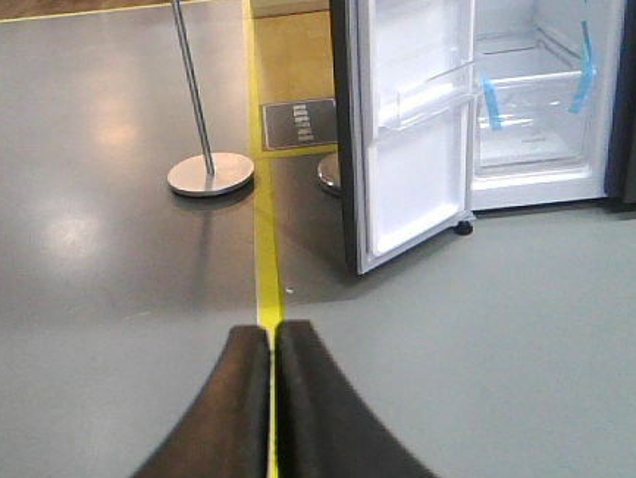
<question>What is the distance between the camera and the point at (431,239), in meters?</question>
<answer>roughly 1.81m</answer>
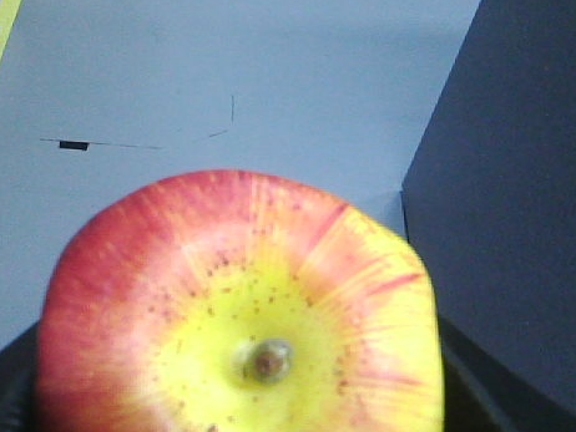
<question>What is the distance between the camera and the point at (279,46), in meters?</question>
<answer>roughly 1.55m</answer>
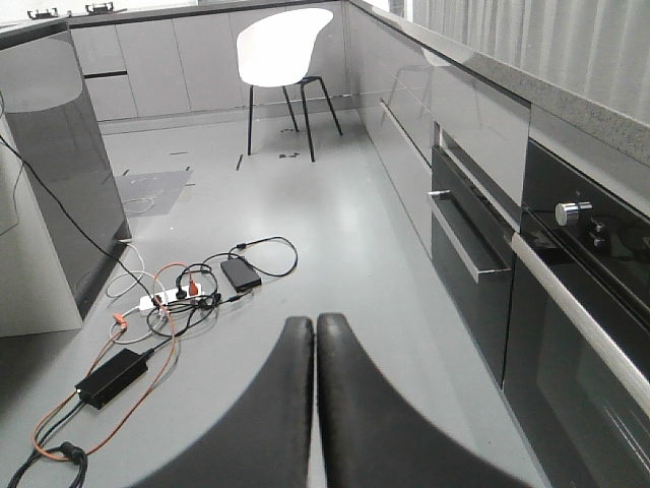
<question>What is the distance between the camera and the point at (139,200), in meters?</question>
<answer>roughly 2.61m</answer>
